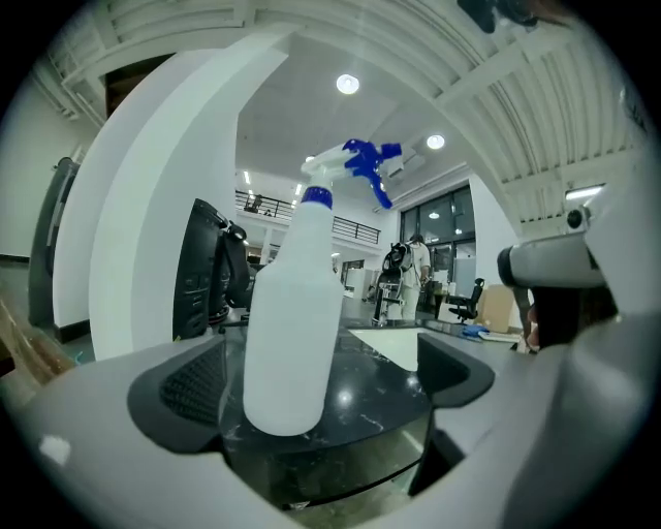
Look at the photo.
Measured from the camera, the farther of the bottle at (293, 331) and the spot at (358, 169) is the spot at (358, 169).
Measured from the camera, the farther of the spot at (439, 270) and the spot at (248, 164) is the spot at (248, 164).
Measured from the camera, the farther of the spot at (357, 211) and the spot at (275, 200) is the spot at (357, 211).
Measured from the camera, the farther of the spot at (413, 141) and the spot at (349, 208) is the spot at (349, 208).
